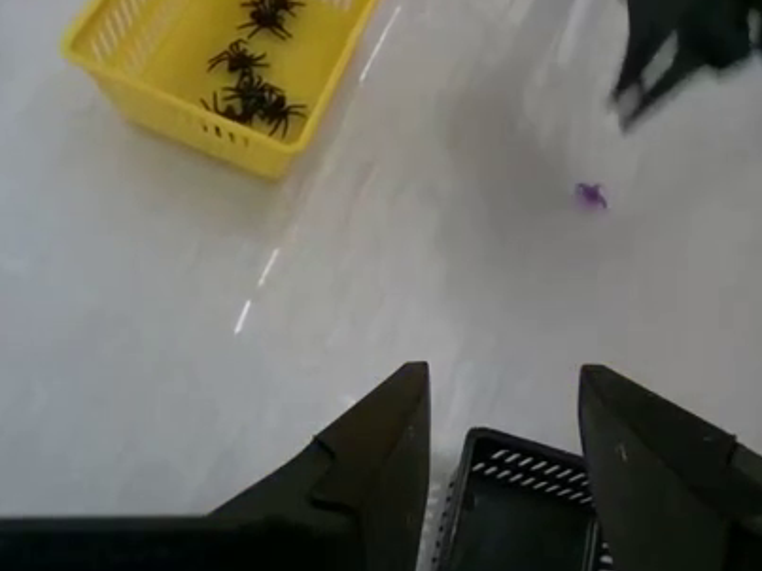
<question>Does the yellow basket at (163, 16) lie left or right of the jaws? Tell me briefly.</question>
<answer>Left, I think.</answer>
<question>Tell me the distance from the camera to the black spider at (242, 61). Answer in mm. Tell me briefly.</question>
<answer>Maybe 347 mm.</answer>
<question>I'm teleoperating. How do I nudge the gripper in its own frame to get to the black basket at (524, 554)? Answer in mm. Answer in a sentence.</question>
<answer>It's 26 mm right, 179 mm down and 147 mm forward in the gripper's frame.</answer>
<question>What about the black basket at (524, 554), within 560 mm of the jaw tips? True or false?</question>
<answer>True.</answer>
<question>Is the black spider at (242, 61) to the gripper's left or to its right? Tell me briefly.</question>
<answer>Left, as far as I can tell.</answer>
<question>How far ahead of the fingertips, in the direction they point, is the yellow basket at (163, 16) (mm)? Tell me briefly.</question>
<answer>261 mm ahead.</answer>
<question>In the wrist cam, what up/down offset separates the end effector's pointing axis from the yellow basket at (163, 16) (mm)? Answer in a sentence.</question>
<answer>It's 79 mm up.</answer>
